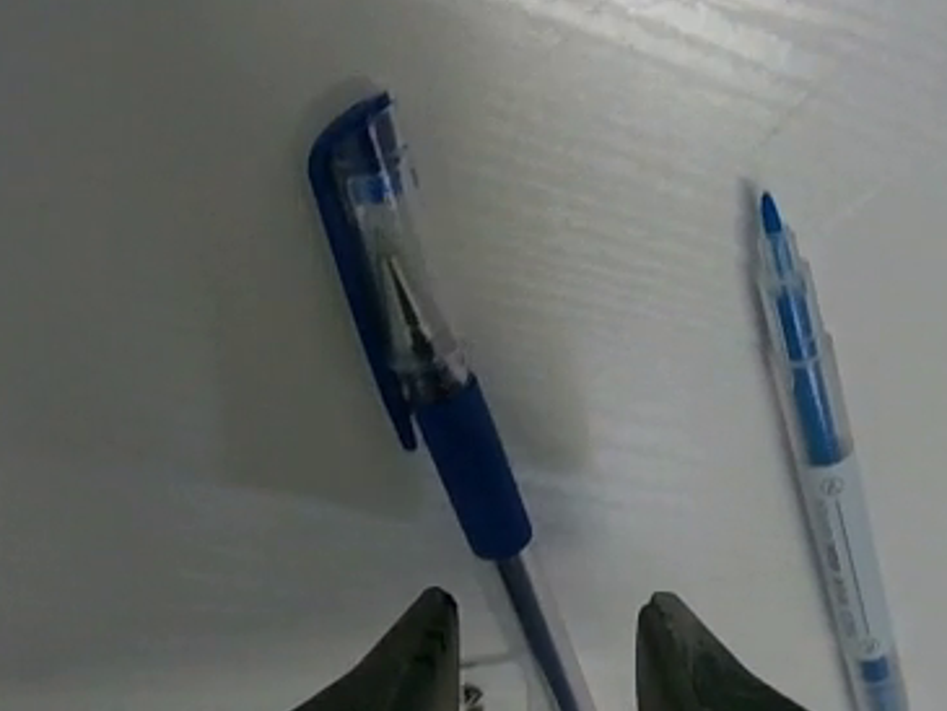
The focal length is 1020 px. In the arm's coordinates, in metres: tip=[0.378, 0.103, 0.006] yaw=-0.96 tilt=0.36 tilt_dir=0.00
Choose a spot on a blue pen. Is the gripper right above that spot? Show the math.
Blue pen: at (803, 354)
Going straight down, the gripper lands at: (523, 543)
Gap right in the picture ≈ 0.044 m
Gap up in the picture ≈ 0.029 m
Picture right, in the arm's axes = (cos(yaw), sin(yaw)) = (cos(-0.96), sin(-0.96)) = (0.574, -0.819)
Picture up, in the arm's axes = (-sin(yaw), cos(yaw)) = (0.819, 0.574)
Move = gap right × picture right + gap up × picture up = 0.044 × (0.574, -0.819) + 0.029 × (0.819, 0.574) = (0.049, -0.019) m
Goal = tip + move = (0.378, 0.103) + (0.049, -0.019) = (0.427, 0.084) m
Length of the move = √(0.049² + (-0.019)²) = 0.053 m
Lined up (within 0.02 m)? 0.053 ≥ 0.02, so no
